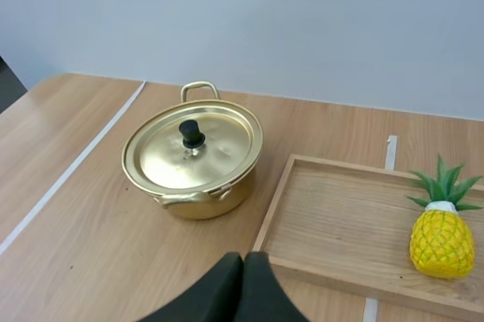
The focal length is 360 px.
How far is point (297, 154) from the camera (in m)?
0.480
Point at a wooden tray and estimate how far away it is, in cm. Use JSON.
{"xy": [341, 218], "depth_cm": 42.6}
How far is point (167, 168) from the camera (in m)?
0.410
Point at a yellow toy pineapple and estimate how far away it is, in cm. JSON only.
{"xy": [443, 250], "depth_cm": 33.2}
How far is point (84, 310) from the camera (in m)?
0.380
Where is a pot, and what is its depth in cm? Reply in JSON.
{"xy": [193, 156], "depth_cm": 41.9}
